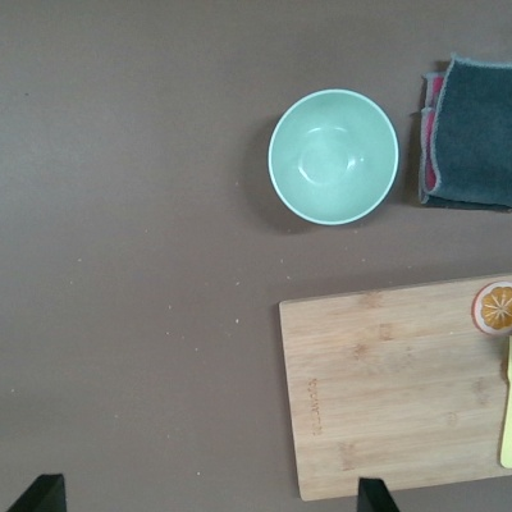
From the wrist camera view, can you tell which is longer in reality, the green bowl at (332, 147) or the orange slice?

green bowl

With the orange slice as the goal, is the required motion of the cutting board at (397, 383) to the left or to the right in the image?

right

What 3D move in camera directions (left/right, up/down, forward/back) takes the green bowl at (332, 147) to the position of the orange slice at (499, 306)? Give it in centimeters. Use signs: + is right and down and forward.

(18.4, 15.6, 3.5)

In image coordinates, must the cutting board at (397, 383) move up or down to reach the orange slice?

up

